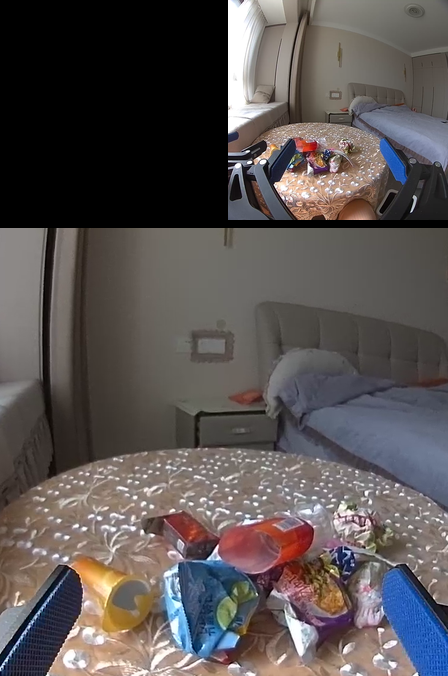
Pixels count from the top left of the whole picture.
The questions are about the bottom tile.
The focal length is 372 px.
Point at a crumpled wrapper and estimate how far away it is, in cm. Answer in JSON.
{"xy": [360, 528], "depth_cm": 44.1}
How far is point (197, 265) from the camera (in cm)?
188.8
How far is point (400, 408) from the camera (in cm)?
183.4
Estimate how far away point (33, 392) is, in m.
1.202
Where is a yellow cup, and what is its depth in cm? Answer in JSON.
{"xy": [115, 592], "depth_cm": 30.1}
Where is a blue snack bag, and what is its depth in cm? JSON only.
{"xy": [207, 606], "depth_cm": 28.6}
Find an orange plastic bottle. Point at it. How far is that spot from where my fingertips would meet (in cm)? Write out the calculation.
Where the fingertips would meet: at (229, 566), depth ≈ 13.1 cm
Orange plastic bottle: at (267, 544), depth ≈ 29.9 cm
Forward = object depth - fingertip depth = 29.9 - 13.1 = 16.8 cm
Right of the fingertips ≈ 3.1 cm
Down from the fingertips ≈ 2.6 cm
Straight-line distance = √(forward² + right² + down²) = √(16.8² + 3.1² + 2.6²) = 17.3 cm
